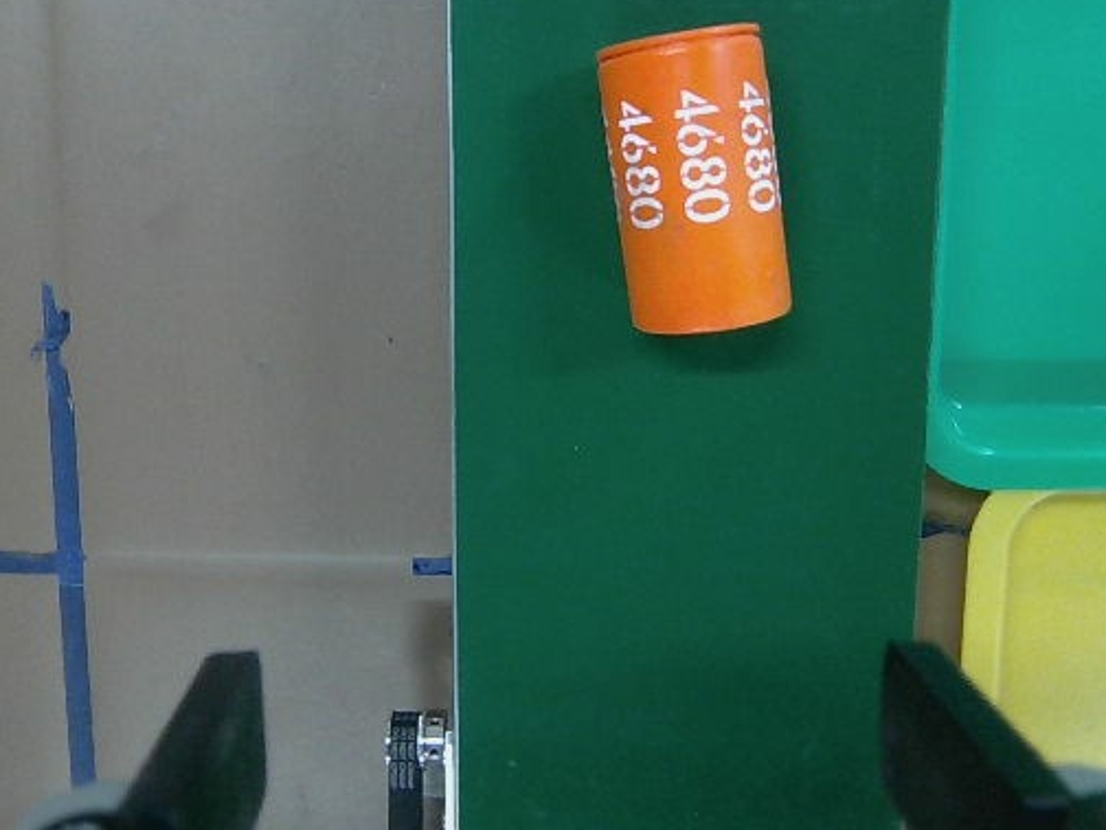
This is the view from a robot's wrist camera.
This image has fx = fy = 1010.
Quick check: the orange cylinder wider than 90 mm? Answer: No.
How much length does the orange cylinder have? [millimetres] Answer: 82
